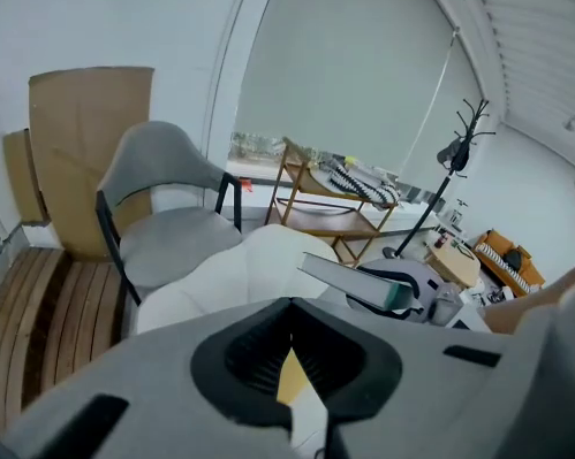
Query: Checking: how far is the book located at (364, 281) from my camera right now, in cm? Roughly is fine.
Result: It's about 20 centimetres away.
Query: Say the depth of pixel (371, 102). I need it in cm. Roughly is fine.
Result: The camera is 103 centimetres from pixel (371, 102).
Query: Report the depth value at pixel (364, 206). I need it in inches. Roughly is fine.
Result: 60 inches or so.
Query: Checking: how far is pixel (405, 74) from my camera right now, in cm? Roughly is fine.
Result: About 92 centimetres.
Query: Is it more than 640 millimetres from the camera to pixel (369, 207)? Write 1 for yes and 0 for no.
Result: 1
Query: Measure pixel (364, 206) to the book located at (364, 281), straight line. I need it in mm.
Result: That's roughly 1485 millimetres.
